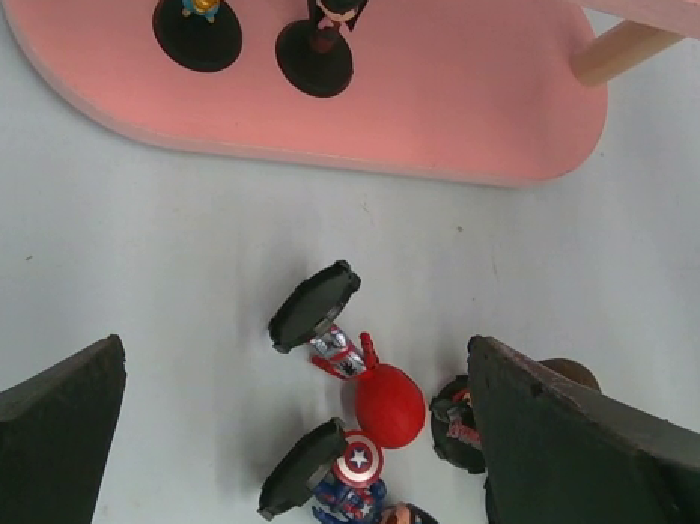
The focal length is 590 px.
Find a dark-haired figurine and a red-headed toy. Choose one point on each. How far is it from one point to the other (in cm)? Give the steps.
Dark-haired figurine: at (313, 53), depth ≈ 32.3 cm
Red-headed toy: at (390, 407), depth ≈ 30.4 cm
Difference in the image plane ≈ 19.5 cm
Depth difference = 32.3 - 30.4 = 1.9 cm
Distance = √(difference in the image plane² + depth difference²) = √(19.5² + 1.9²) = 19.6 cm
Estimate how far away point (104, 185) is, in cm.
29.8
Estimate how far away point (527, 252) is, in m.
0.403
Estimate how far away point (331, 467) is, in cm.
29.3
